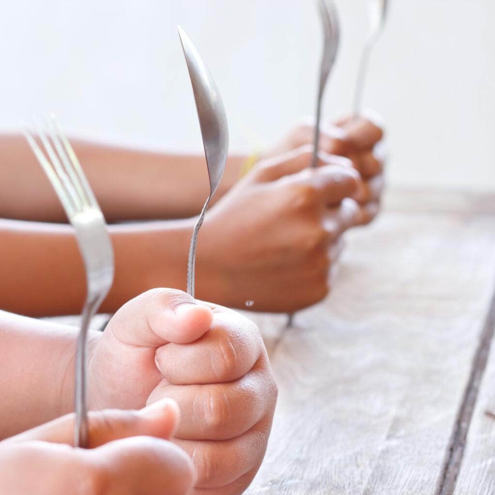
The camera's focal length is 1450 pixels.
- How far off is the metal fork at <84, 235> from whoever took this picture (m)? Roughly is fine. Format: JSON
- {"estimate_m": 0.48}
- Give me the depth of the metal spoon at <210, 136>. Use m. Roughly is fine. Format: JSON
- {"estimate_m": 0.58}
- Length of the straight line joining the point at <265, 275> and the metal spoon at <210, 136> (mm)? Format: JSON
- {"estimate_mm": 214}
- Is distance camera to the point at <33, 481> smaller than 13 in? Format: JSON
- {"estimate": false}
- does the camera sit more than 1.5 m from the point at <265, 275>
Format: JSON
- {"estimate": false}
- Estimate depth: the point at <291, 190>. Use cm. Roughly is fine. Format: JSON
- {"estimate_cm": 78}
